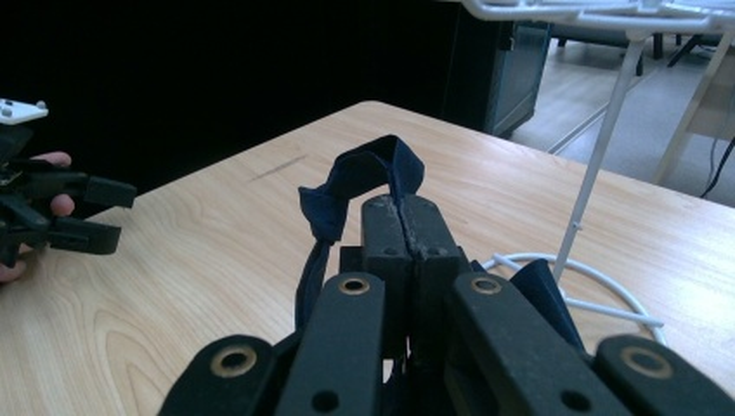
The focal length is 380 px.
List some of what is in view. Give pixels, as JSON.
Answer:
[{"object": "dark blue strap", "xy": [359, 184]}]

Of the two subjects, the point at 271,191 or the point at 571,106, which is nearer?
the point at 271,191

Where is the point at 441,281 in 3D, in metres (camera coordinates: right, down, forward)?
(0.016, 0.015, 0.079)

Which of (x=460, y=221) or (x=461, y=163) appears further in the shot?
(x=461, y=163)

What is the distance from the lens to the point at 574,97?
2.291 metres

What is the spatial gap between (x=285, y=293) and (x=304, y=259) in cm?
4.0

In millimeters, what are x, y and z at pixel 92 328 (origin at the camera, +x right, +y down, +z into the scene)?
(-205, 91, 280)

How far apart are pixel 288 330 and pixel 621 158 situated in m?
1.898

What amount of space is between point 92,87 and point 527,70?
162.5 cm

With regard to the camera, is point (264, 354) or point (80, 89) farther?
point (80, 89)

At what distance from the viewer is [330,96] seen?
141.1 centimetres

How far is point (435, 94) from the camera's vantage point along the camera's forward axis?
4.535 feet

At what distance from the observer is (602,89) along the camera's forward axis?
2.391 m

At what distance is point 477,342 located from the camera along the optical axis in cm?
6.0

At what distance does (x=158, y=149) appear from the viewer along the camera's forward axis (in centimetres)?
98.2

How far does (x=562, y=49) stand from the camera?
316.1 cm

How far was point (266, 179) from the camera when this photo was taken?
1.451ft

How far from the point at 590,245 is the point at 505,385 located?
13.10 inches
